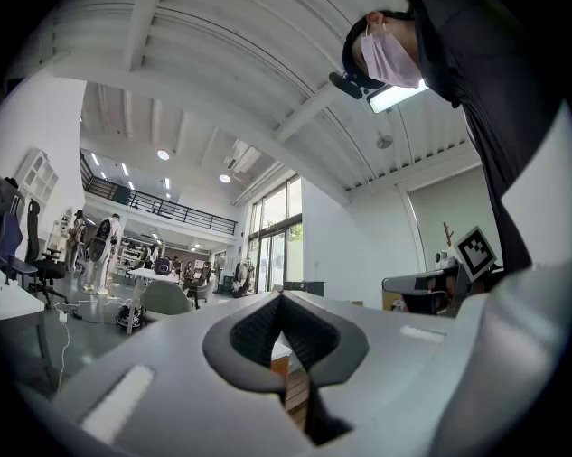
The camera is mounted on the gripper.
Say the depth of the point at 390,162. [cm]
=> ~195.6 centimetres
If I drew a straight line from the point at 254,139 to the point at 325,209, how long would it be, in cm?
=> ~238.7 centimetres
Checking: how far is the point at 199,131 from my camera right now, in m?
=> ~4.263 metres
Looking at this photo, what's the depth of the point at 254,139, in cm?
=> ~141.2 centimetres
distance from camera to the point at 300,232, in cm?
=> ~422.4 centimetres
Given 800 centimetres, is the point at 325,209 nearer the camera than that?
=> yes
